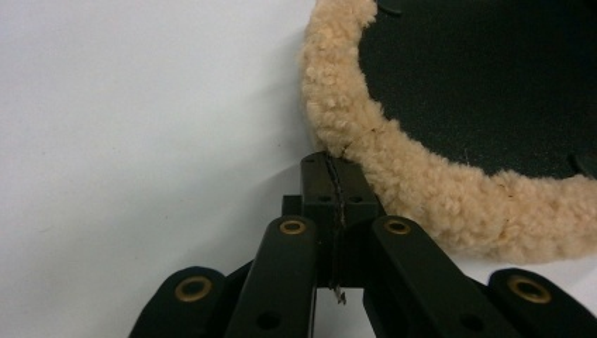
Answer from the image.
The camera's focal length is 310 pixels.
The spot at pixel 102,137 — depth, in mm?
121 mm
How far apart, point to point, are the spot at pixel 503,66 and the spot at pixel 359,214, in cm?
11.2 cm
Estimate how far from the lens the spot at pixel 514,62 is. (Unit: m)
0.137 m
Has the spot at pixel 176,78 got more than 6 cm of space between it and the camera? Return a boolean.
true
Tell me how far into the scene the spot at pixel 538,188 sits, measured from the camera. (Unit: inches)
3.9 in
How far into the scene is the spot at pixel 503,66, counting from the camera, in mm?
135 mm
